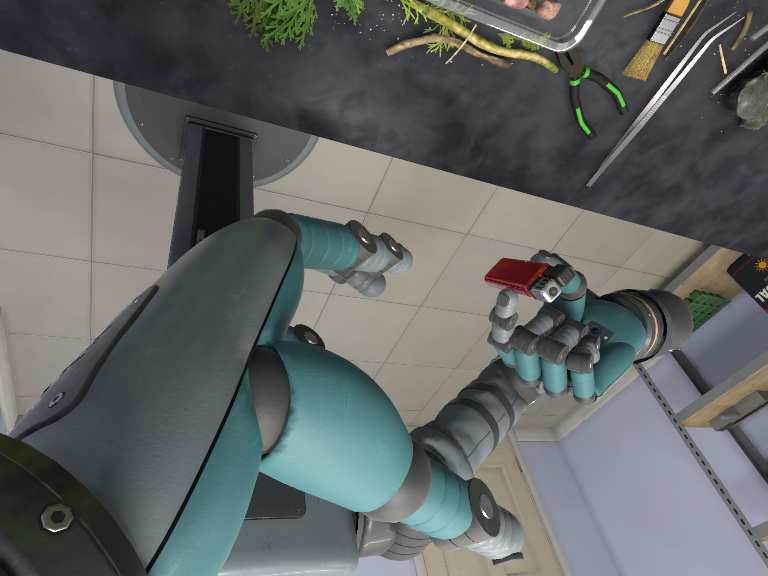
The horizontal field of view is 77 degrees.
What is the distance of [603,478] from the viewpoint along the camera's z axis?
9.294 ft

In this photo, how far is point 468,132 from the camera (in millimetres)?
608

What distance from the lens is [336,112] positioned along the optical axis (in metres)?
0.56

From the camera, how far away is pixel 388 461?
0.11 meters

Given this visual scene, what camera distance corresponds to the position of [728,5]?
556mm

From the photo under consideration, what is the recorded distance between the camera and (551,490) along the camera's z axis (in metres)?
2.87

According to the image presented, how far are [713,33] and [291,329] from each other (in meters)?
0.66

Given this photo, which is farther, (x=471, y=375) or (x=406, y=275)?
(x=471, y=375)

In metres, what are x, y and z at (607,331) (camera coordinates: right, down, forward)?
(0.174, 0.034, 0.377)

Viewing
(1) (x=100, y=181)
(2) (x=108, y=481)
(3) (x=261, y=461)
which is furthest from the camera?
(1) (x=100, y=181)

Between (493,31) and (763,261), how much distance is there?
2047 millimetres

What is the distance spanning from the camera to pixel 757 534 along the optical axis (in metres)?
1.75

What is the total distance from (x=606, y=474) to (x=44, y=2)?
317.0 cm

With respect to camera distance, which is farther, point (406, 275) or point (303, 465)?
point (406, 275)

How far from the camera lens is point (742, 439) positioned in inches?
86.14

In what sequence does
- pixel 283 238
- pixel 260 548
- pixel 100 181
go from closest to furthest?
pixel 283 238 < pixel 260 548 < pixel 100 181

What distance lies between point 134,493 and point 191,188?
921 millimetres

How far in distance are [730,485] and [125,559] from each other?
9.318 ft

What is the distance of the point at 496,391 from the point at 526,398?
7.9 cm

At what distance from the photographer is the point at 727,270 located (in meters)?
2.11

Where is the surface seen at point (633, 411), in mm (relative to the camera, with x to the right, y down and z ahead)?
(1400, 693, 2717)

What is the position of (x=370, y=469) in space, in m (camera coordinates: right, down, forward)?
(-0.003, 0.040, 0.107)

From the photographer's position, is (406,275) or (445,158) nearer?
(445,158)
